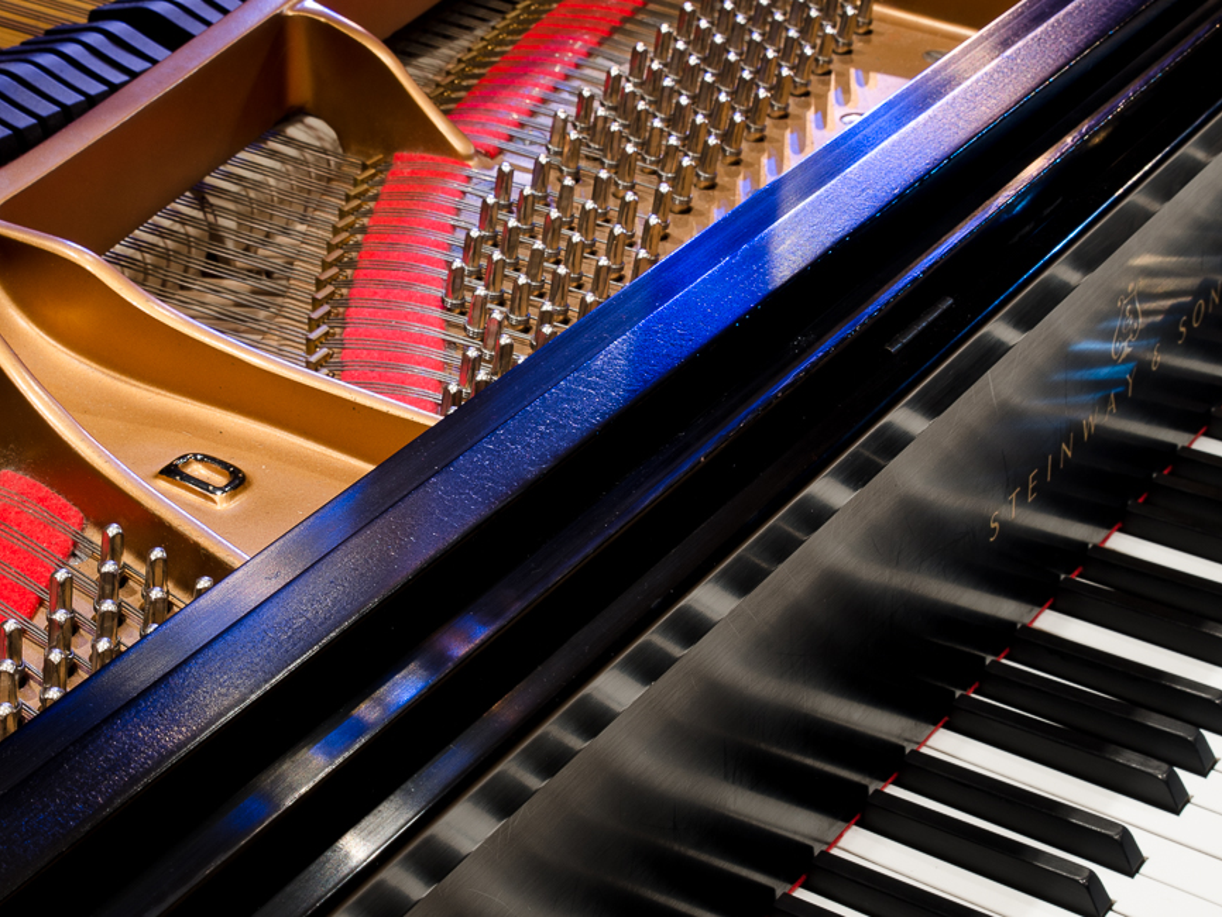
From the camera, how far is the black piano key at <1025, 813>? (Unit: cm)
82.5cm
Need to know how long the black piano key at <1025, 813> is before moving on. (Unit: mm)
90mm
